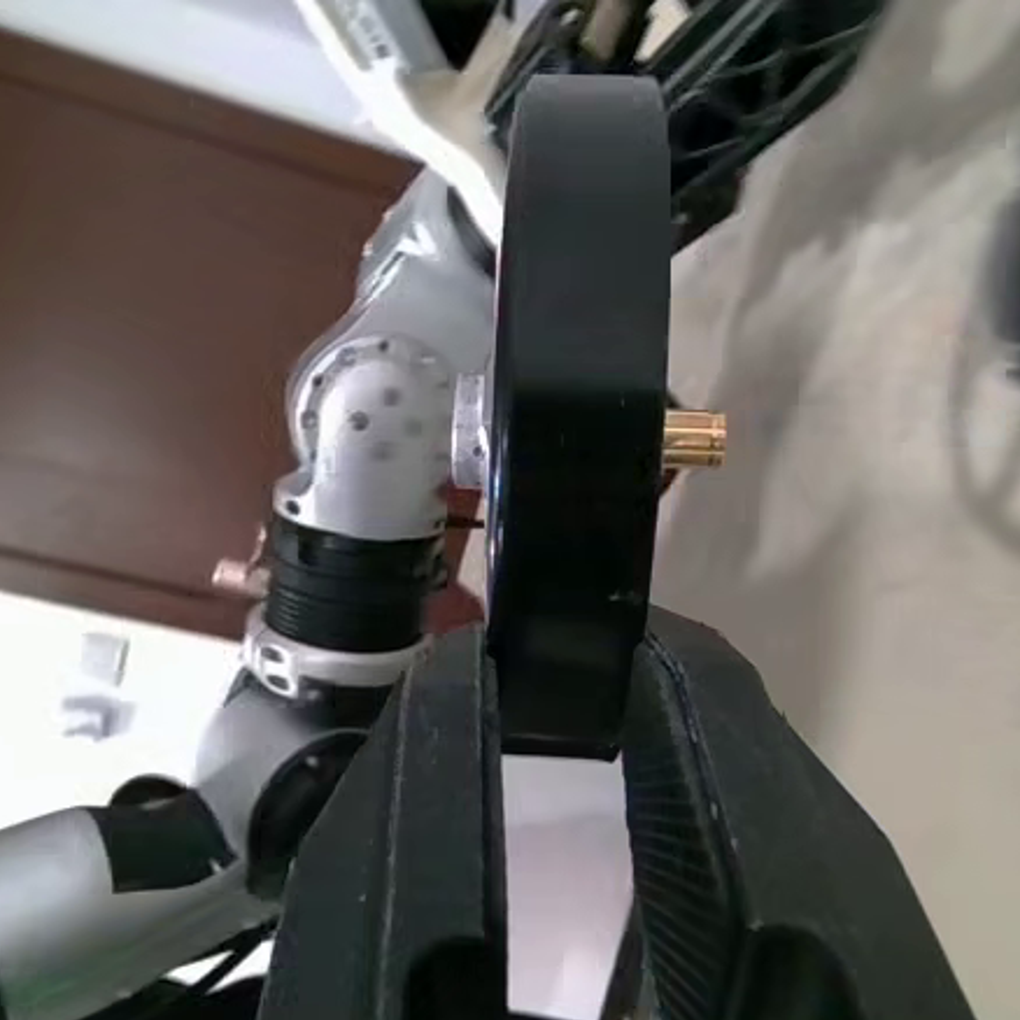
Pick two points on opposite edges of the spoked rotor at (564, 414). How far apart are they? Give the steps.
True size ≈ 1.6 cm
Opposite edges: (492, 412), (662, 419)
Size in pixels = √((662 - 492)² + (419 - 412)²) = 170 px
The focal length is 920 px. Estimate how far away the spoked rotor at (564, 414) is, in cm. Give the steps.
Distance from the camera = focal length × true size / size in pixels = 920 × 1.6 / 170 = 8.7 cm
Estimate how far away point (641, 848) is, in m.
0.083
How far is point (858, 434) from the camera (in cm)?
25.0
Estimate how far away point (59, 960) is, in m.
0.265
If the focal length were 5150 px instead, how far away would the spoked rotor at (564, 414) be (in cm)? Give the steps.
Distance from the camera = focal length × true size / size in pixels = 5150 × 1.6 / 170 = 48.5 cm
